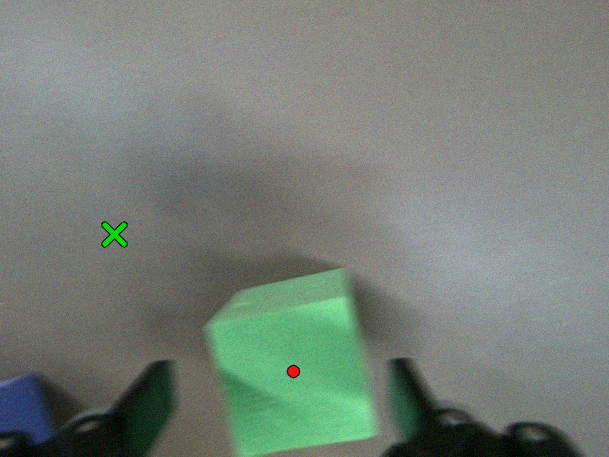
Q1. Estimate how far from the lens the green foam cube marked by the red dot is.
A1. That's 15.0cm.

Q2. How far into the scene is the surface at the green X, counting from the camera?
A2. I'd estimate 21.9cm.

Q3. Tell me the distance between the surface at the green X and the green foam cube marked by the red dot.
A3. That's roughly 14.1cm.

